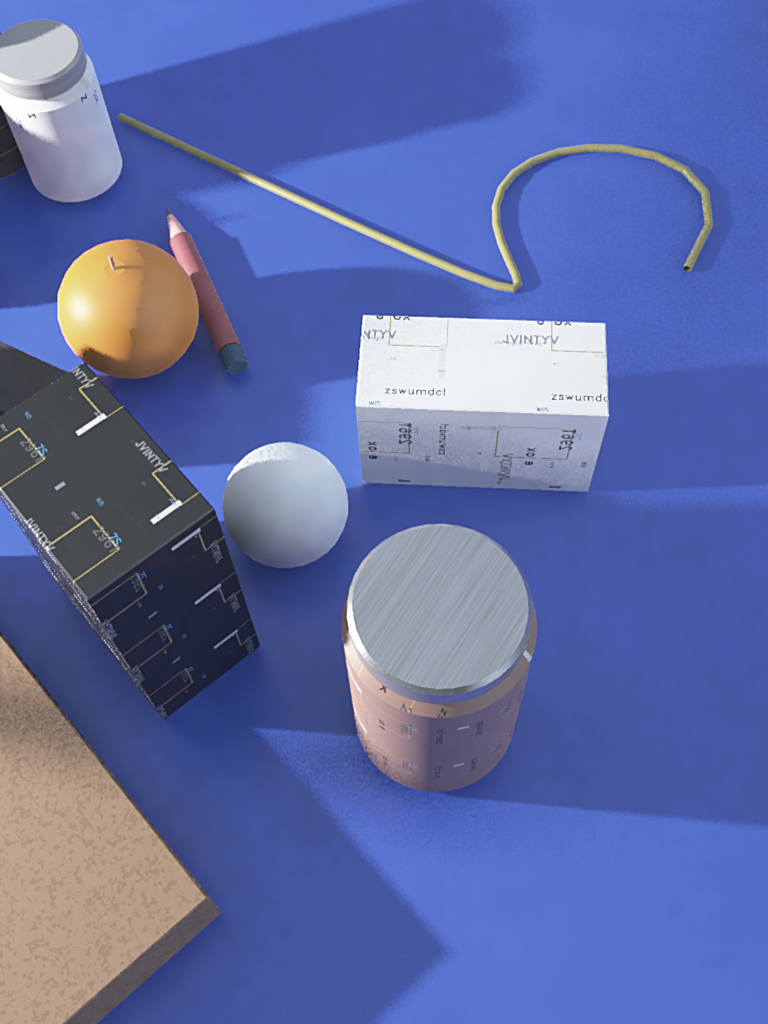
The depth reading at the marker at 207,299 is 70.0 centimetres.
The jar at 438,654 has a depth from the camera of 45.1 centimetres.
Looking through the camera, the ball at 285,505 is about 57.7 centimetres away.
